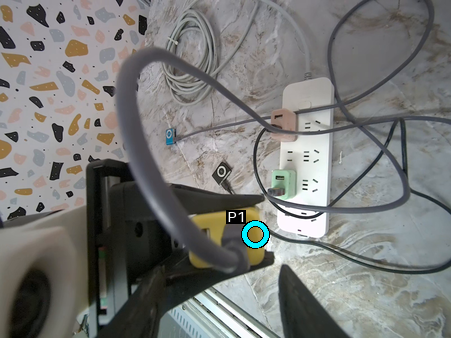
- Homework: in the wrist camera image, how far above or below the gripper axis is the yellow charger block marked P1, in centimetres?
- up by 1.7 cm
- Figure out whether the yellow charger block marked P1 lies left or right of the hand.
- right
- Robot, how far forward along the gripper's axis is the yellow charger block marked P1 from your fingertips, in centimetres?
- around 1.0 cm
